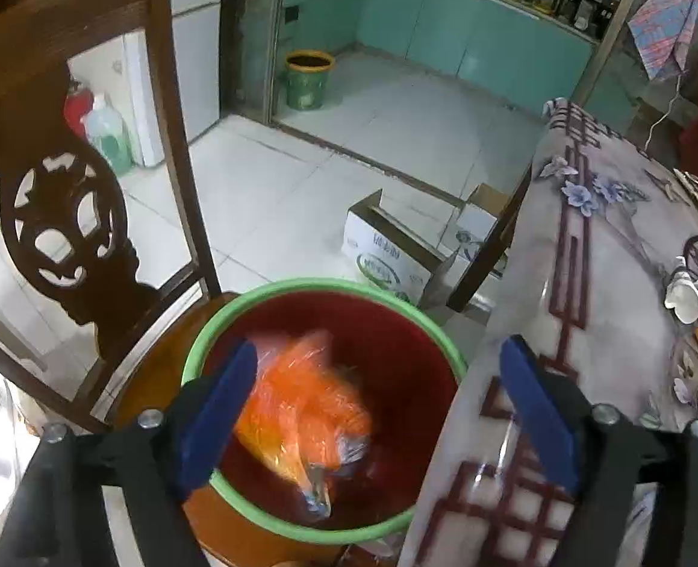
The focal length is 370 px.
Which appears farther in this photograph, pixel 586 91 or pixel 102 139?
pixel 102 139

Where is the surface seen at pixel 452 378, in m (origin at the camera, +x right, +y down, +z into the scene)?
(0.091, 0.087, 0.318)

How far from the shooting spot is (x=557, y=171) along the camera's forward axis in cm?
42.4

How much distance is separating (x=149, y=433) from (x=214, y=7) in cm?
161.9

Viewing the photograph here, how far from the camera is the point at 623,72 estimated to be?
2.653ft

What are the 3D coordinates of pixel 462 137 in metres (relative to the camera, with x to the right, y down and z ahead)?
(0.619, -0.792, 1.850)

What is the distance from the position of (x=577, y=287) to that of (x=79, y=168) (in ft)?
1.725

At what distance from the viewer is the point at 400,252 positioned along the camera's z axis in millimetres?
1052

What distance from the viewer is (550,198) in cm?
38.6

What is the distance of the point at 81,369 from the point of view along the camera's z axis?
2.849 ft

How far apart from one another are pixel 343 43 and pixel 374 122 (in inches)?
40.10

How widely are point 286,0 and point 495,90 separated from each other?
1599 millimetres

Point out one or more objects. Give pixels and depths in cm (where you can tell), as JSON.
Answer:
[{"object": "orange plastic bag", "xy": [302, 410]}, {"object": "table", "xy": [594, 287], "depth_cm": 30.7}]

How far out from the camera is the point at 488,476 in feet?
0.652

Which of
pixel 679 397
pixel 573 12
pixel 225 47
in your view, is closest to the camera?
pixel 679 397

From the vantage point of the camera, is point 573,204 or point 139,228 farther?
point 139,228

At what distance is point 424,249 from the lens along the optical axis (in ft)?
3.488

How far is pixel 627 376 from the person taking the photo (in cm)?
25.0
